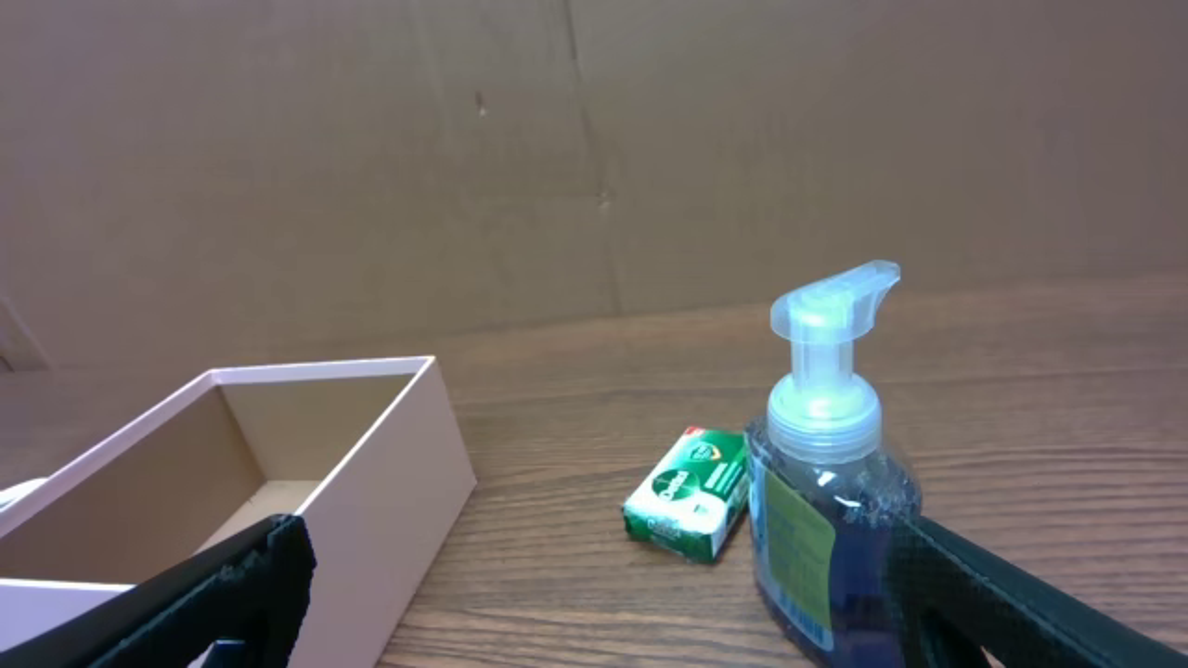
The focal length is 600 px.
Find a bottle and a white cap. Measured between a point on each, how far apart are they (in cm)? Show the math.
Bottle: at (836, 488), depth ≈ 22.0 cm
White cap: at (823, 405), depth ≈ 22.1 cm
Offset across the image ≈ 3.1 cm
Depth offset = 22.1 - 22.0 = 0.1 cm
Total distance = √(offset across the image² + depth offset²) = √(3.1² + 0.1²) = 3.1 cm
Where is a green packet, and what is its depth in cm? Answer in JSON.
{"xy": [687, 503], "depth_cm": 33.2}
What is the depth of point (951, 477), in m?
0.351
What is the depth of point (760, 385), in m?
0.477
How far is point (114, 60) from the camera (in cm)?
61.1
